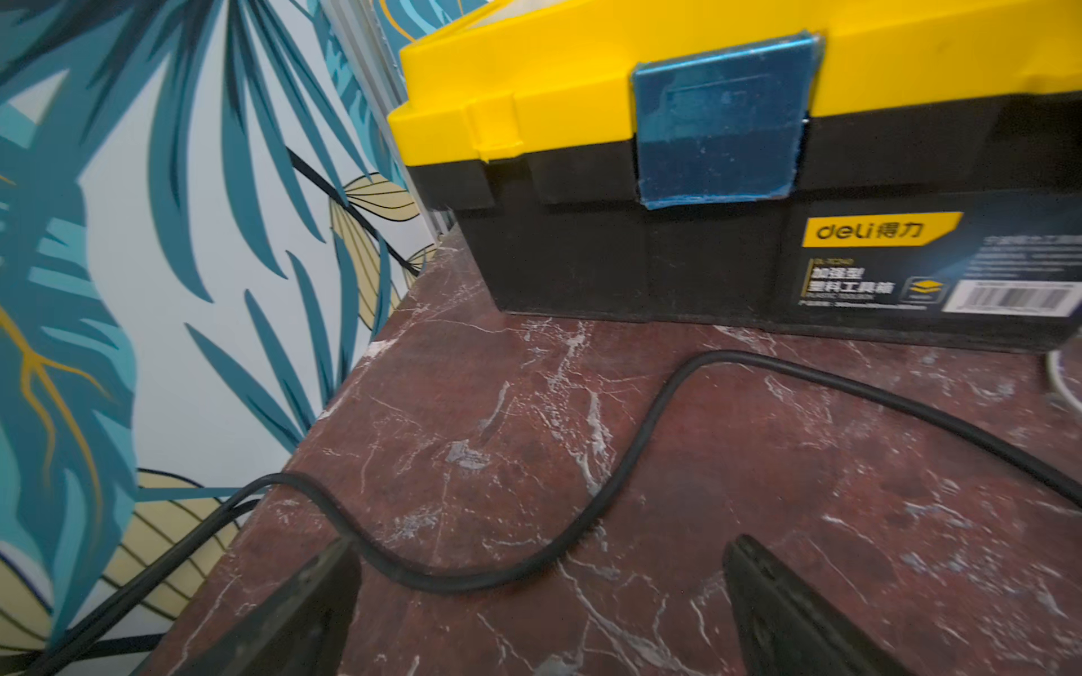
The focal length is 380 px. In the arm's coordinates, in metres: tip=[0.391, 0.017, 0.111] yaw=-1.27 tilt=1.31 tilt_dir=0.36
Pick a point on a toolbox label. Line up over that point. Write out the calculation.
Toolbox label: at (877, 228)
Going straight down, the gripper lands at: (588, 645)
Error right in the picture ≈ 0.155 m
Error up in the picture ≈ 0.124 m
Picture right, in the arm's axes = (cos(yaw), sin(yaw)) = (cos(-1.27), sin(-1.27)) = (0.296, -0.955)
Picture up, in the arm's axes = (-sin(yaw), cos(yaw)) = (0.955, 0.296)
Move = error right * picture right + error up * picture up = 0.155 * (0.296, -0.955) + 0.124 * (0.955, 0.296) = (0.164, -0.111) m
Goal = tip + move = (0.391, 0.017) + (0.164, -0.111) = (0.555, -0.094) m
Distance to move = sqrt(0.164^2 + (-0.111)^2) = 0.198 m
Lined up already (within 0.02 m)? 0.198 >= 0.02, so no
